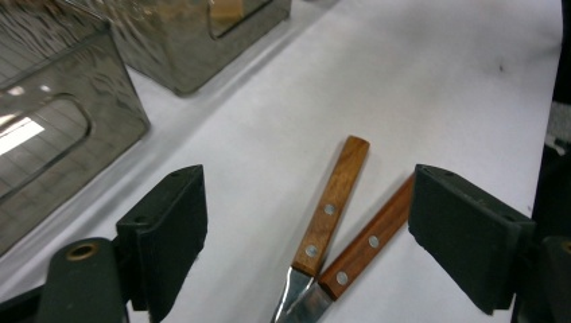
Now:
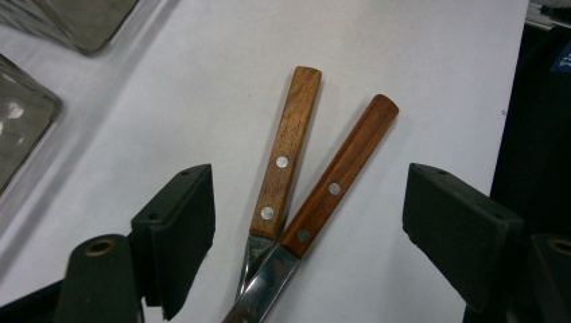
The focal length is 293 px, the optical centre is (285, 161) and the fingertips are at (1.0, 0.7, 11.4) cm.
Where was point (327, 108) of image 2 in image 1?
[371, 174]
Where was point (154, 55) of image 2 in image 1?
[231, 105]
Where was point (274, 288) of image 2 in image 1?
out of view
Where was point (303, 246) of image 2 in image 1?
[340, 288]
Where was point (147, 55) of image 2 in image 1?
[226, 105]
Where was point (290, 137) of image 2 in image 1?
[338, 190]
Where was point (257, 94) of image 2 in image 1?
[312, 152]
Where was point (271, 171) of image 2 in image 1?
[318, 215]
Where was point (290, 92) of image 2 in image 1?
[341, 154]
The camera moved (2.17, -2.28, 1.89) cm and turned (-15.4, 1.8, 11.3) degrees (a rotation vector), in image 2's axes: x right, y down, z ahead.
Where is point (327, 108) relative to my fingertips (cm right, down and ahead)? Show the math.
Match in image 1: (371, 174)
Lens distortion: small
With the camera's turn undone = (371, 174) rotated by (15.4, -1.8, -11.3) degrees = (357, 78)
Shift in x = 357 - 327 = 30 px
Pixels from centre = 357 - 285 = 72 px
Depth = (focal length * move right - pixels from centre * move ahead) / shift = (293 * 2.17 - 72 * 1.89) / 30 = (635.81 - 136.08) / 30 = 499.73 / 30 = 16.7 cm
Right of the camera = (x - centre x) * depth / focal length = (327 - 285) * 16.7 / 293 = 2.4 cm
Down from the camera = (y - centre y) * depth / focal length = (108 - 161) * 16.7 / 293 = -3.0 cm
Offset = (right, down, depth) - fingertips = (2.4, -3.0, 16.7) - (1.0, 0.7, 11.4) = (1.4, -3.7, 5.3) cm
Between the fingers? no
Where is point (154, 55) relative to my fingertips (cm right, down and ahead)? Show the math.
Match in image 1: (231, 105)
Lens distortion: small
With the camera's turn undone = (231, 105) rotated by (15.4, -1.8, -11.3) degrees = (197, 31)
Shift in x = 197 - 154 = 43 px
Pixels from centre = 197 - 285 = -88 px
Depth = (focal length * move right - pixels from centre * move ahead) / shift = (293 * 2.17 - (-88) * 1.89) / 43 = (635.81 - (-166.32)) / 43 = 802.13 / 43 = 18.7 cm
Right of the camera = (x - centre x) * depth / focal length = (154 - 285) * 18.7 / 293 = -8.4 cm
Down from the camera = (y - centre y) * depth / focal length = (55 - 161) * 18.7 / 293 = -6.8 cm
Offset = (right, down, depth) - fingertips = (-8.4, -6.8, 18.7) - (1.0, 0.7, 11.4) = (-9.4, -7.5, 7.3) cm
Between the fingers? no
